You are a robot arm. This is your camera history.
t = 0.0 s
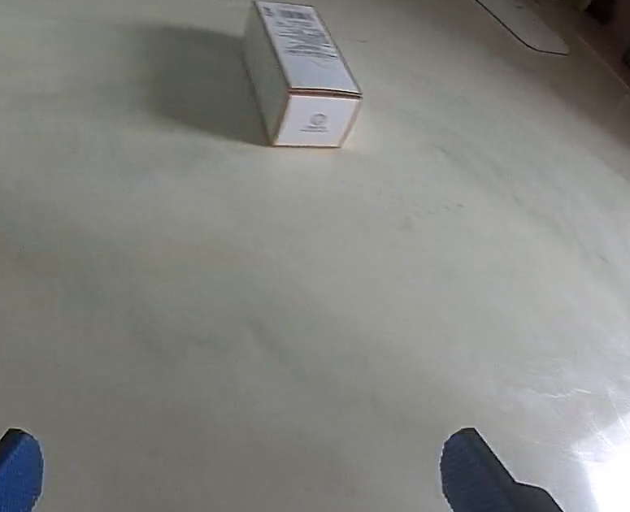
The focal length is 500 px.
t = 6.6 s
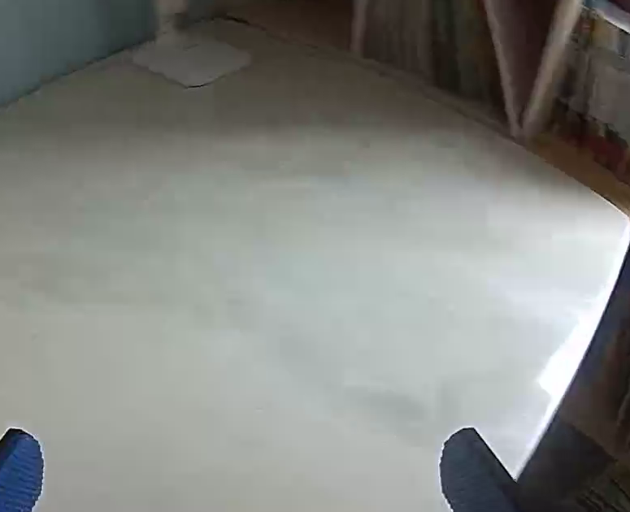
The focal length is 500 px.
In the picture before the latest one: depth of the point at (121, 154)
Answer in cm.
26.1
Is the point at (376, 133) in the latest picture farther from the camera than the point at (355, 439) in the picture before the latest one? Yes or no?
yes
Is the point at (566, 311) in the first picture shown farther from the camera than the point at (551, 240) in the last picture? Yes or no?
no
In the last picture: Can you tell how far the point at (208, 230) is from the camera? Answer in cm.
39.2
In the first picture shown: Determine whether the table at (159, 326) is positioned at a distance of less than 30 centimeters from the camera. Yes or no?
yes
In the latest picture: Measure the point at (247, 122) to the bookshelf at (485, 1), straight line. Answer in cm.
29.9
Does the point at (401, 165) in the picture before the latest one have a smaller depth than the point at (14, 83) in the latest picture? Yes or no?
yes
